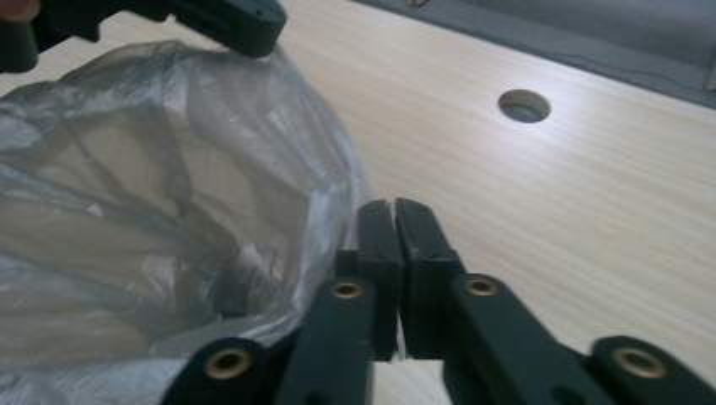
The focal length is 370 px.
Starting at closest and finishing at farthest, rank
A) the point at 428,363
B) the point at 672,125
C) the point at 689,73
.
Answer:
the point at 428,363
the point at 672,125
the point at 689,73

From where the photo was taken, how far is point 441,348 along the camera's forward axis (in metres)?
0.077

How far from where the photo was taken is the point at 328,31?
1.513 ft

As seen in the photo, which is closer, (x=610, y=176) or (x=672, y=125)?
(x=610, y=176)

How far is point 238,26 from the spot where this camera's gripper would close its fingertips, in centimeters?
10.2

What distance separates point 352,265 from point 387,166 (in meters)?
0.253

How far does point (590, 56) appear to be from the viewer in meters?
1.461

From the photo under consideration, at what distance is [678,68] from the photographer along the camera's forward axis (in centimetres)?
139.0

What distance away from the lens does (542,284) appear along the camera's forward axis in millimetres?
258

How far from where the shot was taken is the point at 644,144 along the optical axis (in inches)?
12.86

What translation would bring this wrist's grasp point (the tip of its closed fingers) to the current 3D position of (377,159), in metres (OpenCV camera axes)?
(0.009, -0.046, 0.222)

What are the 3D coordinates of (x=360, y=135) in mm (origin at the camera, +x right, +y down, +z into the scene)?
(3, -64, 352)

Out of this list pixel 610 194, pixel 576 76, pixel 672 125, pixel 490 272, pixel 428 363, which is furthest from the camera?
pixel 576 76

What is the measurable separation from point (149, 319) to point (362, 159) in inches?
8.11

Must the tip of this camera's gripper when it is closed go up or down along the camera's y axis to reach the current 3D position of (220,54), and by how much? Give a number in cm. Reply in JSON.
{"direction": "up", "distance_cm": 7.3}

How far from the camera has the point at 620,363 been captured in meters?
0.052

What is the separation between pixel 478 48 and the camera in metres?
0.423

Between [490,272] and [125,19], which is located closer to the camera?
[490,272]

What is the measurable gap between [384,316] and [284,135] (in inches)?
3.85

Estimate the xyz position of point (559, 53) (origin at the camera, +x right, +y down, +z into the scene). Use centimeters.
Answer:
(82.5, -60.9, 148.6)

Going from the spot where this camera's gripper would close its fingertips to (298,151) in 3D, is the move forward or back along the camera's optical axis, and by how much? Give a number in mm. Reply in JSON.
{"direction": "forward", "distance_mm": 36}

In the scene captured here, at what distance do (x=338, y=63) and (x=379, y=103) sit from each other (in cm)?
8.6

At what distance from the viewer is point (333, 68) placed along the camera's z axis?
416mm

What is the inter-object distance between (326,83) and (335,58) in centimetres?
4.7

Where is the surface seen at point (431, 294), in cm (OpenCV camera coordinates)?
(1.5, 1.9, 7.6)

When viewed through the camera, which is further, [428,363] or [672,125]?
[672,125]

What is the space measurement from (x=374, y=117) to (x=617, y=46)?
163.2cm
